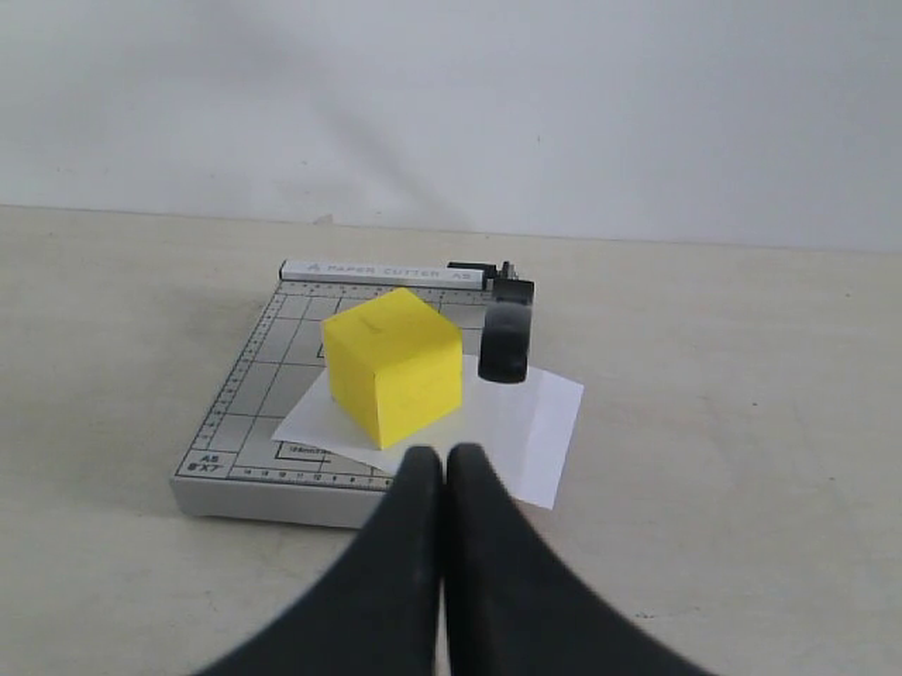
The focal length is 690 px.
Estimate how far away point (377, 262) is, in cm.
65.7
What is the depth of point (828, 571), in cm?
39.1
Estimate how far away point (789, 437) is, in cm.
47.1
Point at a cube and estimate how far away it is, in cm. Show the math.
Position in the image: (395, 365)
Edge pixels: (366, 302), (428, 425)
Apparent span = sqrt((428 - 366)**2 + (425 - 302)**2) = 138 px
True span ~ 8.5 cm
Depth = focal length * true span / apparent span = 690 * 8.5 / 138 = 42.5 cm
